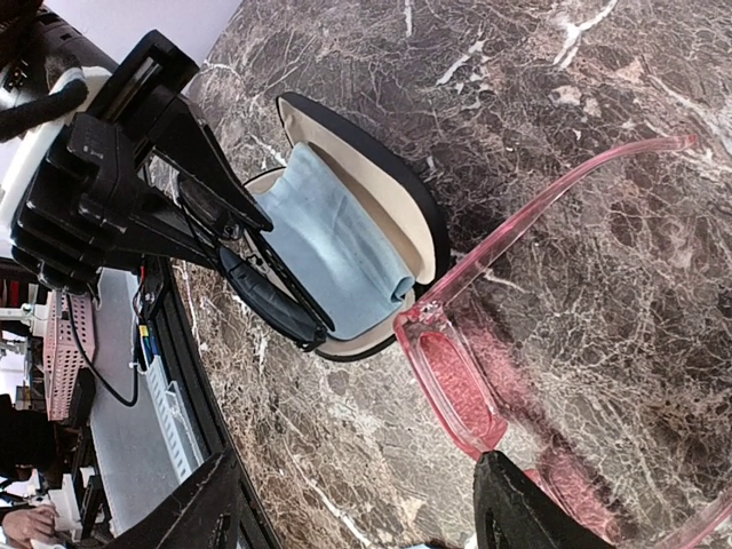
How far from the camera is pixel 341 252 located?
215mm

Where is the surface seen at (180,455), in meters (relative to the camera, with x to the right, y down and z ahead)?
(-0.180, 0.185, 0.346)

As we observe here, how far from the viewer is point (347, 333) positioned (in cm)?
19.3

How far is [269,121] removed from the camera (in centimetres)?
32.5

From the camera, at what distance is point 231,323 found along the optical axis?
312 millimetres

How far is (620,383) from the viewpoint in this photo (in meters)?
0.129

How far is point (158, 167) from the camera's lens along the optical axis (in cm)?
51.8

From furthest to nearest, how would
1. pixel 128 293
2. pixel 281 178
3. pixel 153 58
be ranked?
pixel 128 293
pixel 281 178
pixel 153 58

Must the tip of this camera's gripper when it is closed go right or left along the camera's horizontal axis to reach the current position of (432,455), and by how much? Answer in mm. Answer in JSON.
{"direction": "right", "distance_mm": 39}

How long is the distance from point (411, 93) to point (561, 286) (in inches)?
5.78

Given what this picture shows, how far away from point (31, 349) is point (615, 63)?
374.8cm

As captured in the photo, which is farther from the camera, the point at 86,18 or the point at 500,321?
the point at 86,18

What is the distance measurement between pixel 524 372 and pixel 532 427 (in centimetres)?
2.5

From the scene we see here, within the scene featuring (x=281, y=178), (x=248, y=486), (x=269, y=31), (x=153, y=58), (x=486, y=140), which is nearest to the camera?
(x=153, y=58)

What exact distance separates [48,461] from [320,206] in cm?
289.3

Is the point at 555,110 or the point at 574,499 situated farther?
the point at 555,110

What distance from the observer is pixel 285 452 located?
0.820 feet

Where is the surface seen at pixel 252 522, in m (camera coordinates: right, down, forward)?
(-0.083, 0.198, 0.265)

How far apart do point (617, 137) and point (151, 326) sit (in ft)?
1.601

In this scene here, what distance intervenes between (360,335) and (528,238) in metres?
0.093

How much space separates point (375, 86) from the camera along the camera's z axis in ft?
0.800

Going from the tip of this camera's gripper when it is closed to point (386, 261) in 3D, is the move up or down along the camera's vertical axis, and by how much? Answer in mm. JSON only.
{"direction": "up", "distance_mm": 59}

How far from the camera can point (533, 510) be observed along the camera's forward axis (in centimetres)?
6.3

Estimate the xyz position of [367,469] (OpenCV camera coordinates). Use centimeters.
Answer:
(0.7, 11.0, 20.4)

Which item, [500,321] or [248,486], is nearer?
[500,321]

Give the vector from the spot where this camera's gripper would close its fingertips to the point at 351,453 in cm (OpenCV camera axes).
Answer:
(-0.2, 5.2, 12.0)

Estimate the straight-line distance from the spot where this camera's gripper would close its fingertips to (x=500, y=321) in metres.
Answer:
0.105
